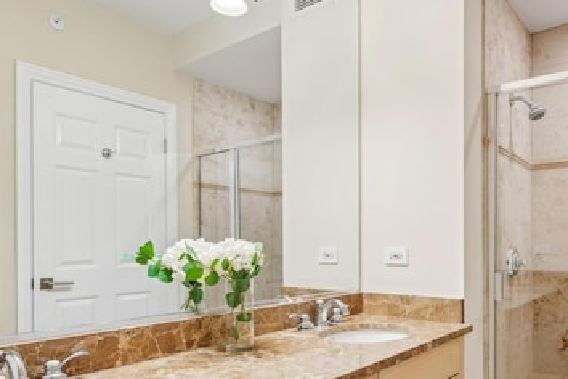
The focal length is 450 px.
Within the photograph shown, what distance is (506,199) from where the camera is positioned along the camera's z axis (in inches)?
81.5

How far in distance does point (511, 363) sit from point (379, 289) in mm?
810

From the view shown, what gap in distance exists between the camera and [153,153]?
150cm

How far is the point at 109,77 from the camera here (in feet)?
4.72

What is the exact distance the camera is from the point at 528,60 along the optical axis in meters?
2.74

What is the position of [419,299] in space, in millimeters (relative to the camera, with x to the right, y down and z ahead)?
(605, 488, 1882)

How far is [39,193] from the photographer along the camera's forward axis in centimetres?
128

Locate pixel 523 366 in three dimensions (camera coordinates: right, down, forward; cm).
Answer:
(129, 95, 216)

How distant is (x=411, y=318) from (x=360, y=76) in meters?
1.19

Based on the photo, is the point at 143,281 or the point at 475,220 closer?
the point at 143,281

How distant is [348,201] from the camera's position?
2.14 metres

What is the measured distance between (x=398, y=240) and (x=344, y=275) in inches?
12.3

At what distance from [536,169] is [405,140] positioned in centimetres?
84

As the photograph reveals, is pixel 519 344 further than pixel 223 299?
Yes

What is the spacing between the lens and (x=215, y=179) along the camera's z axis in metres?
1.66

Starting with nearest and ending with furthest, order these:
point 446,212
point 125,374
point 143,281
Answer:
point 125,374 < point 143,281 < point 446,212

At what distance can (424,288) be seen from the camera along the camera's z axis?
188 centimetres

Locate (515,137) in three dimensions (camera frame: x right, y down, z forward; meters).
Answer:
(1.17, -0.26, 2.16)

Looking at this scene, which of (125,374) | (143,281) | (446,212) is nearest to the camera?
(125,374)

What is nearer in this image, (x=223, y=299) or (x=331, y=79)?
(x=223, y=299)

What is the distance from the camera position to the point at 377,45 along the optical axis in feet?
7.18

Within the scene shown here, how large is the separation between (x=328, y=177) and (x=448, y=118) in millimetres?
608

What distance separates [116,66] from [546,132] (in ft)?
6.53
